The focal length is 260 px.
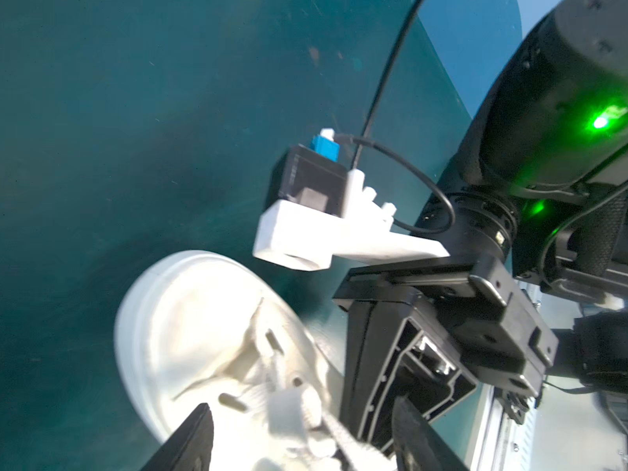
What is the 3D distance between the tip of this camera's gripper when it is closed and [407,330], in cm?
6.3

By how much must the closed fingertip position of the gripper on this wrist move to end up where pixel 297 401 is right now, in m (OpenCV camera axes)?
(-0.003, 0.015, 0.027)

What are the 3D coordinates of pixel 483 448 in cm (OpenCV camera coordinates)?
(21.3, 24.9, 32.5)

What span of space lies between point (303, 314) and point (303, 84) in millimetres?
209

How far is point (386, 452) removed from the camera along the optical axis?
0.13m

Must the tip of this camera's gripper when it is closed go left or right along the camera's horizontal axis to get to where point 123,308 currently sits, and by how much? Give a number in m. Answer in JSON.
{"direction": "left", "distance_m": 0.091}

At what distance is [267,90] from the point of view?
243mm

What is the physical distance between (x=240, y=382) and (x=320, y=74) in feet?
0.92

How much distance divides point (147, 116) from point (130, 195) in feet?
0.18

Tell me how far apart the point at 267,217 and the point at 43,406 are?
0.14 metres

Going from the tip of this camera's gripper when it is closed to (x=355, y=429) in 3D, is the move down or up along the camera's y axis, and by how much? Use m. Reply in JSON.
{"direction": "down", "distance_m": 0.030}

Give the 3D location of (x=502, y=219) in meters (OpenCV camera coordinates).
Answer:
(0.108, -0.008, 0.158)

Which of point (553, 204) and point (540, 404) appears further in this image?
point (540, 404)

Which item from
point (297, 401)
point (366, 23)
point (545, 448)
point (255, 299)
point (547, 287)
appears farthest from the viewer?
point (545, 448)

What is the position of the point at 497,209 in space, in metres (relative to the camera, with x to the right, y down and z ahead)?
(0.107, -0.014, 0.160)

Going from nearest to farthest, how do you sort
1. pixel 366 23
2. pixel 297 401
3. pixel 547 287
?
pixel 297 401 → pixel 547 287 → pixel 366 23

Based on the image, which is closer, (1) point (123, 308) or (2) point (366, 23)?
(1) point (123, 308)

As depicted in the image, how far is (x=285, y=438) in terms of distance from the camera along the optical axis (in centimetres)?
11.8

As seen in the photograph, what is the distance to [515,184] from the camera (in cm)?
14.5

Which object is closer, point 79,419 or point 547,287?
point 79,419

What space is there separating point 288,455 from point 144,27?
0.27 m

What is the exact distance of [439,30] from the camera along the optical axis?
46.4 cm

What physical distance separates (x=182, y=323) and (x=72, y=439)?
0.272ft

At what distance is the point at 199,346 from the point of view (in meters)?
0.12

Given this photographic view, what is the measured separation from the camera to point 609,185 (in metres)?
0.12

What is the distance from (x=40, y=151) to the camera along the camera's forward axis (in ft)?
0.46

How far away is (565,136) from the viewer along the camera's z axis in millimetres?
121
